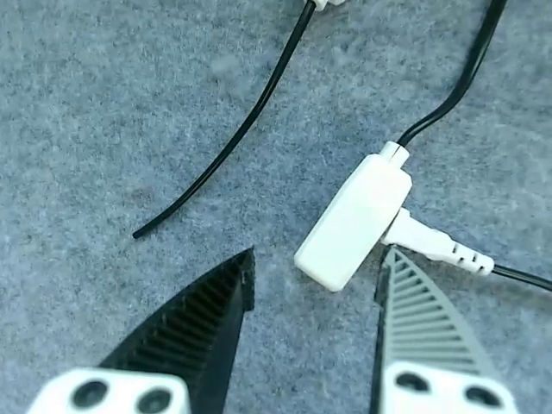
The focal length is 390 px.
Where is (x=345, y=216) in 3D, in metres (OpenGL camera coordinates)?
(0.028, -0.003, -0.156)

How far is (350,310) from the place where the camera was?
0.174 metres

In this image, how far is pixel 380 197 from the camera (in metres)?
0.153

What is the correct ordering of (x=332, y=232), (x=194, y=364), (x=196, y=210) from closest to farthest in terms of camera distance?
(x=194, y=364) < (x=332, y=232) < (x=196, y=210)

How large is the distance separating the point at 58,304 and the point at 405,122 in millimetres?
211

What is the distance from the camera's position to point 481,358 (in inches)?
3.32

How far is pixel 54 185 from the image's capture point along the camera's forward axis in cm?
23.2

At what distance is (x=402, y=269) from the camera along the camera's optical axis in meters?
0.119

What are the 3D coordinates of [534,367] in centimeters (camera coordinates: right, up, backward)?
(10.1, -6.1, -15.1)

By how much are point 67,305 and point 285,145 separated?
0.153 meters

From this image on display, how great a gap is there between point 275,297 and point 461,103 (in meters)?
0.120

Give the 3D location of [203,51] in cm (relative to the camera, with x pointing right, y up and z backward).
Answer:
(-3.8, 8.5, -20.9)

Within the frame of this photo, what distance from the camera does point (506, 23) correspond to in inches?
6.55

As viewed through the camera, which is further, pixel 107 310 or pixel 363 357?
pixel 107 310

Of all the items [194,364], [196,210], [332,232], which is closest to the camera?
[194,364]

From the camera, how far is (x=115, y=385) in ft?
0.243

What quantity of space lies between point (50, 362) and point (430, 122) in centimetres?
23.7

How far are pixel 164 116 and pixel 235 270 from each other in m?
0.125

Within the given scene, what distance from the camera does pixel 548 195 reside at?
6.13 inches

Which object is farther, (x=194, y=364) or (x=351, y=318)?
(x=351, y=318)

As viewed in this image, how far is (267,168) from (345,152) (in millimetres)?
38

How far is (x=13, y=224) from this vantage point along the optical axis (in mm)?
238

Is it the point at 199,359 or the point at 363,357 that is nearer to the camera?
the point at 199,359
